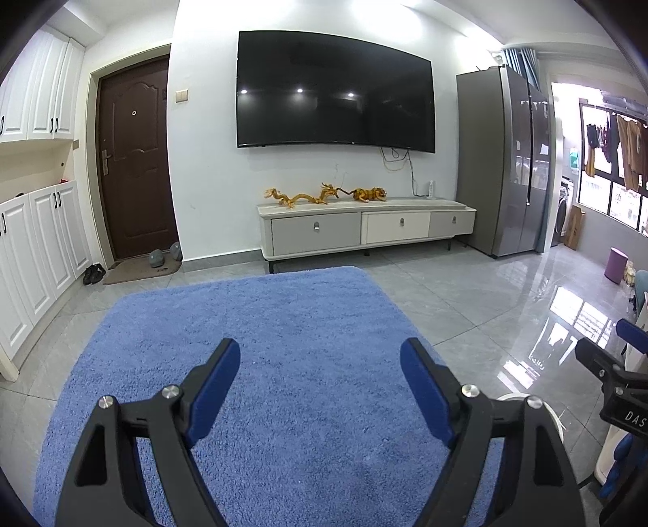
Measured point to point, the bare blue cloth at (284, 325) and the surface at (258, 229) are 1411 mm apart.
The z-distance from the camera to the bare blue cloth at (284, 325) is 378 mm.
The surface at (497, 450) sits 157 mm from the camera.
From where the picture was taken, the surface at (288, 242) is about 1487 mm away.
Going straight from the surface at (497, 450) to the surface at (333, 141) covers 1731 mm.
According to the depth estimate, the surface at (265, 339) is 351 mm from the camera.
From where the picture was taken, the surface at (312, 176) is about 1632 mm away.
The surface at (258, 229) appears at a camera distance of 1682 mm.
